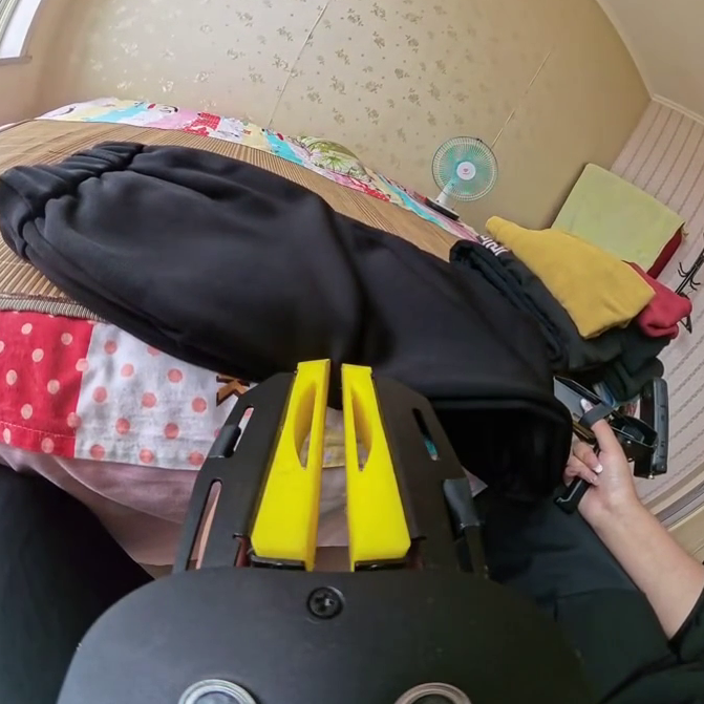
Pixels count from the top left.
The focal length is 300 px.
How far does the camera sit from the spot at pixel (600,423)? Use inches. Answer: 9.7 in.
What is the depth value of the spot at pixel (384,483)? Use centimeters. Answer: The depth is 7.4 cm.
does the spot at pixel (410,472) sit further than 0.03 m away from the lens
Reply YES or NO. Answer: YES.
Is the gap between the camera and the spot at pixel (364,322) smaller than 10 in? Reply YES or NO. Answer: YES.
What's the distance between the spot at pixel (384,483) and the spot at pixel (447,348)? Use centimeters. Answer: Best guess: 13.3 cm.
